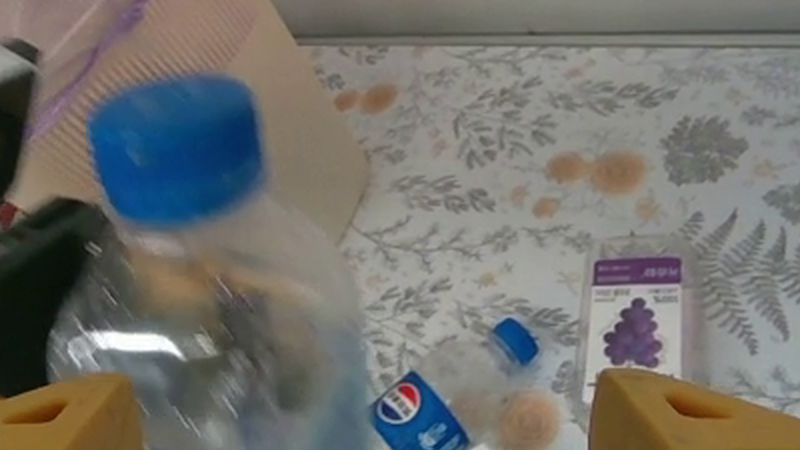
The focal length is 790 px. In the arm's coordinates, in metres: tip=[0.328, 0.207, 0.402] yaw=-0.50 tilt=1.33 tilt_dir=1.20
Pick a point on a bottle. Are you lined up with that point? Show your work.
Bottle: at (213, 297)
Where the gripper would land if lowered vertically: below the picture
Gap right in the picture: about -0.043 m
Gap up in the picture: about 0.043 m
Picture right, in the arm's axes = (cos(yaw), sin(yaw)) = (cos(-0.50), sin(-0.50)) = (0.878, -0.479)
Picture up, in the arm's axes = (-sin(yaw), cos(yaw)) = (0.479, 0.878)
Move = gap right * picture right + gap up * picture up = -0.043 * (0.878, -0.479) + 0.043 * (0.479, 0.878) = (-0.017, 0.058) m
Goal = tip + move = (0.328, 0.207) + (-0.017, 0.058) = (0.311, 0.265) m
Distance to move = sqrt((-0.017)^2 + 0.058^2) = 0.060 m
Lined up (within 0.02 m)? 0.060 >= 0.02, so no
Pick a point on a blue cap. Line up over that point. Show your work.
Blue cap: at (179, 157)
Where the gripper would land if lowered vertically: below the picture
Gap right in the picture: about -0.035 m
Gap up in the picture: about 0.056 m
Picture right, in the arm's axes = (cos(yaw), sin(yaw)) = (cos(-0.50), sin(-0.50)) = (0.878, -0.479)
Picture up, in the arm's axes = (-sin(yaw), cos(yaw)) = (0.479, 0.878)
Move = gap right * picture right + gap up * picture up = -0.035 * (0.878, -0.479) + 0.056 * (0.479, 0.878) = (-0.004, 0.066) m
Goal = tip + move = (0.328, 0.207) + (-0.004, 0.066) = (0.324, 0.273) m
Distance to move = sqrt((-0.004)^2 + 0.066^2) = 0.066 m
Lined up to begin with (within 0.02 m)? 0.066 >= 0.02, so no
